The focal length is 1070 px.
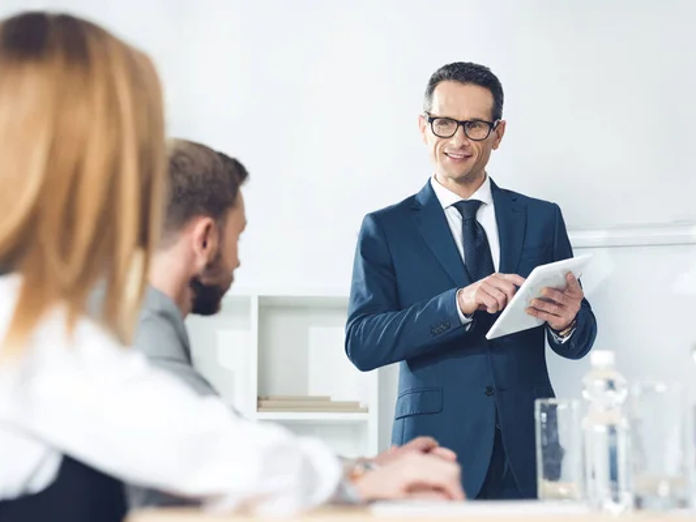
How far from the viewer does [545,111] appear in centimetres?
345

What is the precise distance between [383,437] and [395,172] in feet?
2.86

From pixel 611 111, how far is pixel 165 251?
221 centimetres

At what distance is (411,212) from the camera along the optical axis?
2.80 metres

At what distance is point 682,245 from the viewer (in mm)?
3303

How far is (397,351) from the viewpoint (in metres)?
2.52

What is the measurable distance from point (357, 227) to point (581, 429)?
2.11 m

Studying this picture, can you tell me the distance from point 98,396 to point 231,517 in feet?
0.62

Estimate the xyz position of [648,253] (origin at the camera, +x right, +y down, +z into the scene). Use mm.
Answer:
(938, -22, 3321)

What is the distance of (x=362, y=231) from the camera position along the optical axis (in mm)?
2783

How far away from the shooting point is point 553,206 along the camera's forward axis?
9.28ft

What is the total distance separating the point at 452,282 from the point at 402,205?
272mm

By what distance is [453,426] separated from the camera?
2542 mm

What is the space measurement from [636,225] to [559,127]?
40 cm

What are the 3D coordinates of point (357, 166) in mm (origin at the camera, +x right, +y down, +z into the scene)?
(31, -316, 3564)

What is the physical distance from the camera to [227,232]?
166cm

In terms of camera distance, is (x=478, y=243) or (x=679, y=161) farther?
(x=679, y=161)

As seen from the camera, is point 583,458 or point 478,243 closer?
point 583,458

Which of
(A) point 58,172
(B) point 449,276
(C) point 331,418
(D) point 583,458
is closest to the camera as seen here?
(A) point 58,172

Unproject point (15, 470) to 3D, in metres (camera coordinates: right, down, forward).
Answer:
(-0.36, 0.23, 1.16)

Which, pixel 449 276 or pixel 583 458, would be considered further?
pixel 449 276

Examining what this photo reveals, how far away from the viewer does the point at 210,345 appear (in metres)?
3.53

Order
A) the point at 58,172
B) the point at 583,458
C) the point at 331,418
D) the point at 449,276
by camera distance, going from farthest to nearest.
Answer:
1. the point at 331,418
2. the point at 449,276
3. the point at 583,458
4. the point at 58,172
